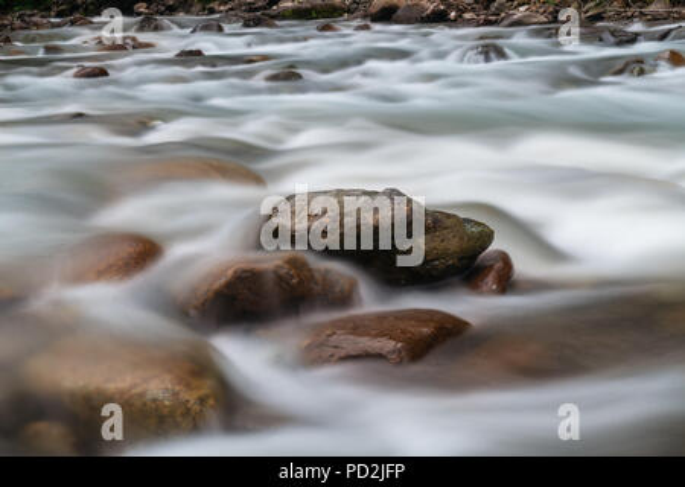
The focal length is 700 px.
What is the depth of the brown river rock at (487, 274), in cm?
289.6
